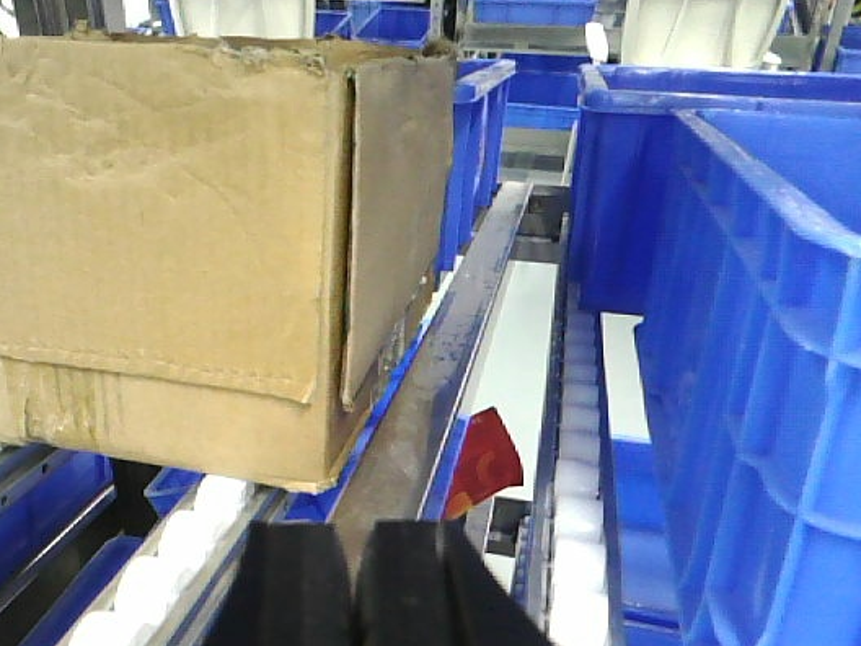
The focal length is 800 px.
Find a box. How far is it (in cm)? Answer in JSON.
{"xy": [110, 225], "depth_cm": 35.0}
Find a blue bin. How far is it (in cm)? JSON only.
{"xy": [777, 407], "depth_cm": 25.2}
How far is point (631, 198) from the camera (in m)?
0.62
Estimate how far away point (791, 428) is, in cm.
23.9
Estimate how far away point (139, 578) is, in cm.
33.3
